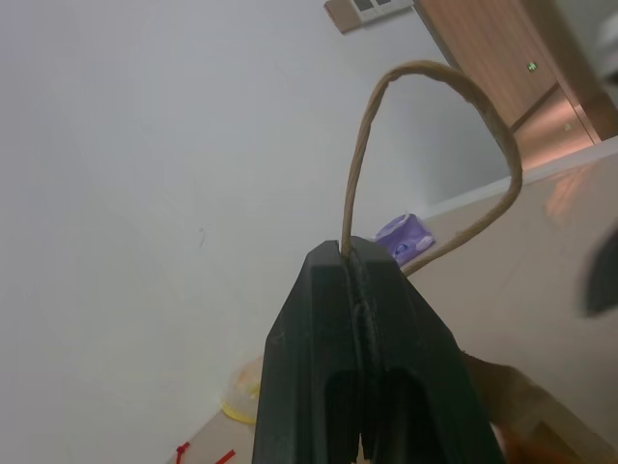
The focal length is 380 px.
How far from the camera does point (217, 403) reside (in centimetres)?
61.7

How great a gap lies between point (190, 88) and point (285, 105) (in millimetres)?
196

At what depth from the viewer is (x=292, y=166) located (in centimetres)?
80.3

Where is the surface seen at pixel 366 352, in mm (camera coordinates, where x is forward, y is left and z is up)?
(62, -9, -19)

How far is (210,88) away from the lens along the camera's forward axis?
778 mm

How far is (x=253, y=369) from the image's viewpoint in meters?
0.575

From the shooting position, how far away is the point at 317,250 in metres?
0.086

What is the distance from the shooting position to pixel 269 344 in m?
0.068

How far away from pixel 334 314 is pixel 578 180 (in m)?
0.627

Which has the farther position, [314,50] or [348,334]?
[314,50]

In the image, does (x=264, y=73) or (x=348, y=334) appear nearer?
(x=348, y=334)

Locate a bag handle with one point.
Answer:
(425, 117)

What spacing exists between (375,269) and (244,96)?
0.792 m

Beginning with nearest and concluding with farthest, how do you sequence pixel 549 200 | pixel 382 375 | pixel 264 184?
pixel 382 375
pixel 549 200
pixel 264 184

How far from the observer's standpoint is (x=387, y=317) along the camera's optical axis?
0.210ft

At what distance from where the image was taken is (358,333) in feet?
0.213

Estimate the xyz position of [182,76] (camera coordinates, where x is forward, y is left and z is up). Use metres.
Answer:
(0.770, 0.259, 0.315)

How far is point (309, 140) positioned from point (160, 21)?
387 mm
